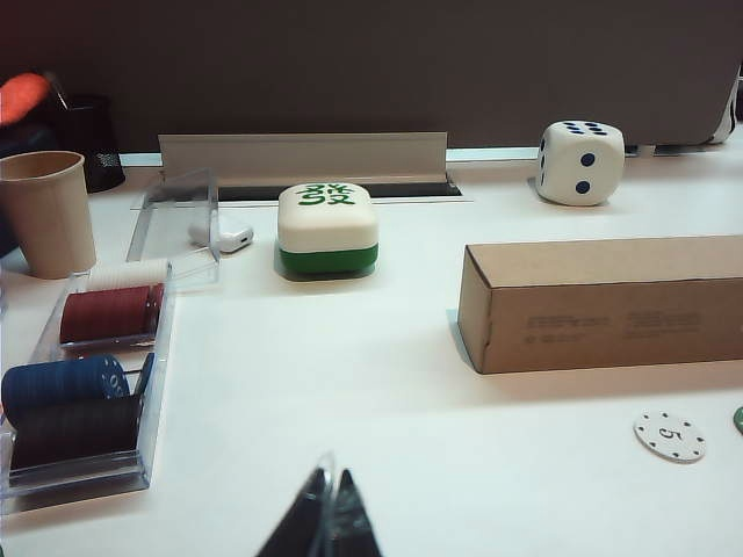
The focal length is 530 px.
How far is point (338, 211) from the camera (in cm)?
44.1
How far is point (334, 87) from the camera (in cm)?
67.1
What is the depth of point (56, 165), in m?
0.459
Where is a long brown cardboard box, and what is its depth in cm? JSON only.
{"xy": [643, 301], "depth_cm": 34.0}
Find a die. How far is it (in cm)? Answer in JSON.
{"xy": [582, 153], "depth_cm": 58.8}
